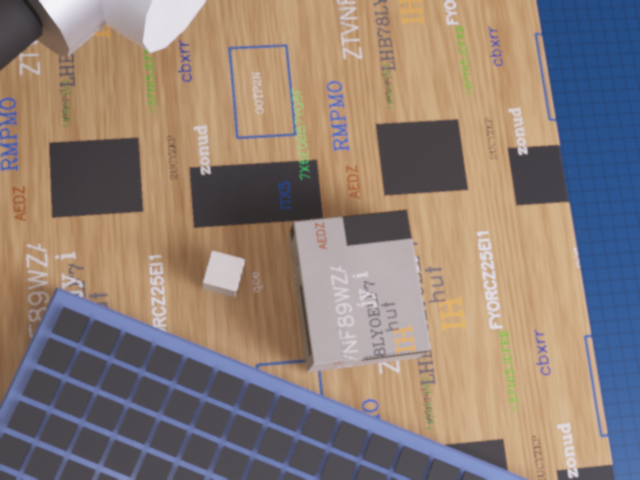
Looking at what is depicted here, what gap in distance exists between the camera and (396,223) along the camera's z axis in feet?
1.967

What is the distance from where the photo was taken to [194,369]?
0.584 metres

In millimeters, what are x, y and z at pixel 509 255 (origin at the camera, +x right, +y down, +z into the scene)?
(118, 10, 640)

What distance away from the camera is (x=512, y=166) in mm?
655

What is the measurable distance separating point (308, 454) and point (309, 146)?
19.0cm

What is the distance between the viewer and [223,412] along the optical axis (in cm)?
58.0

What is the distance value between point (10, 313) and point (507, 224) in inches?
12.02

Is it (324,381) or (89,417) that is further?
(324,381)

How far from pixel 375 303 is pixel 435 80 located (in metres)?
0.165

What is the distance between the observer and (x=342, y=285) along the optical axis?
1.926ft

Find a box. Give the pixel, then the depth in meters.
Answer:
(357, 290), 0.587 meters

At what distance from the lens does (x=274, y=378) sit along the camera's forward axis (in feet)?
1.940

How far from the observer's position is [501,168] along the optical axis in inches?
25.74

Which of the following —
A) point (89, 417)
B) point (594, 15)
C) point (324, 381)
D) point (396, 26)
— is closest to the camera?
point (89, 417)

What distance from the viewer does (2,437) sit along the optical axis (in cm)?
56.4

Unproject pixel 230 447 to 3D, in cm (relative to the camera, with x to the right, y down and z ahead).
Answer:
(-5.0, 11.7, 57.9)

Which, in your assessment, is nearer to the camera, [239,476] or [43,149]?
[239,476]

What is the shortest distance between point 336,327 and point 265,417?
0.213ft
